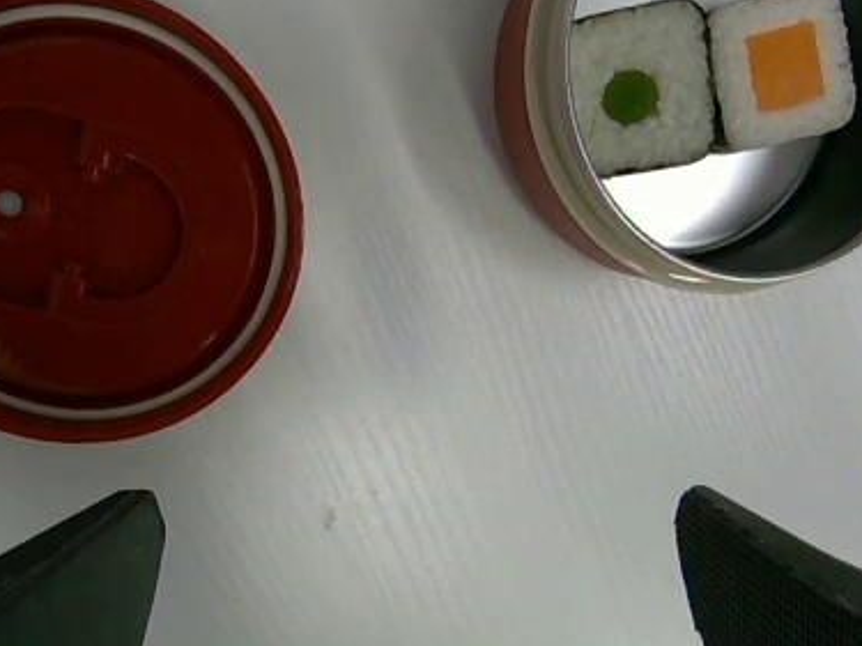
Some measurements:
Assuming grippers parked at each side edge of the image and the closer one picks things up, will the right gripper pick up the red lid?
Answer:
no
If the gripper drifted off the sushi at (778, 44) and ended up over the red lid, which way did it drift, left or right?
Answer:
left
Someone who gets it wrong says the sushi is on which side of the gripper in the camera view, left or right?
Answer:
left
